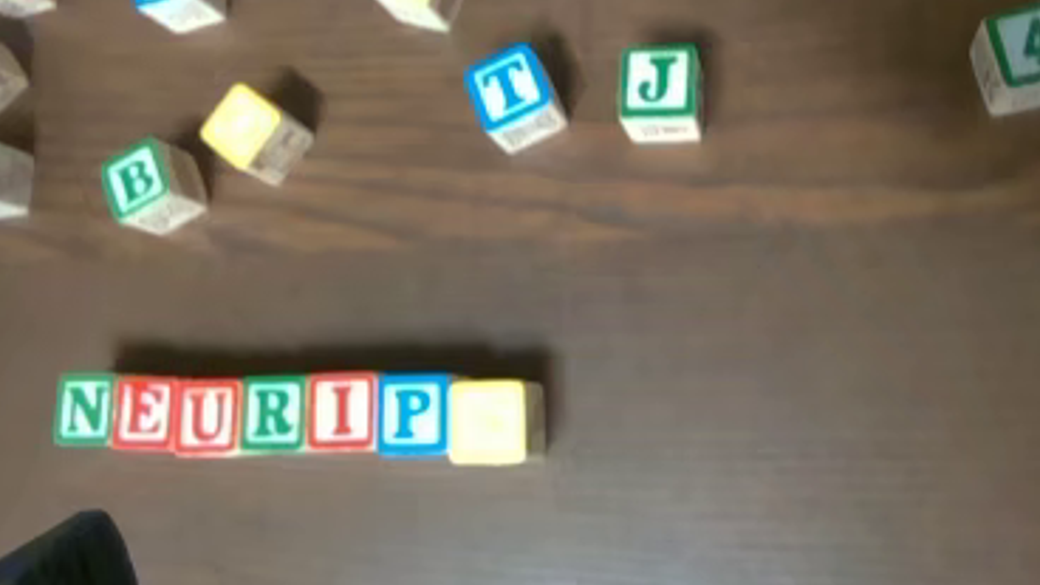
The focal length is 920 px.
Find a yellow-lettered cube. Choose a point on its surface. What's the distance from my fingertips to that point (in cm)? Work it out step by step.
Where the fingertips would meet: at (565, 567), depth ≈ 9.5 cm
Yellow-lettered cube: at (498, 405), depth ≈ 34.7 cm
Ahead = object depth - fingertip depth = 34.7 - 9.5 = 25.2 cm
Right of the fingertips ≈ -2.6 cm
Down from the fingertips ≈ 3.1 cm
Straight-line distance = √(ahead² + right² + down²) = √(25.2² + (-2.6)² + 3.1²) = 25.5 cm
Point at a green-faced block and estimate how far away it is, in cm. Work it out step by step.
Position in the image: (272, 391)
Opposite edges: (272, 377), (272, 450)
Span in pixels = 450 - 377 = 73 px
Actual span ≈ 2.9 cm
Distance = focal length · actual span / span in pixels = 920 · 2.9 / 73 = 36.5 cm
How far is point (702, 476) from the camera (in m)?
0.353
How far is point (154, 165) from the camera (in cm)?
40.8
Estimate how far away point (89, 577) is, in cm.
8.8
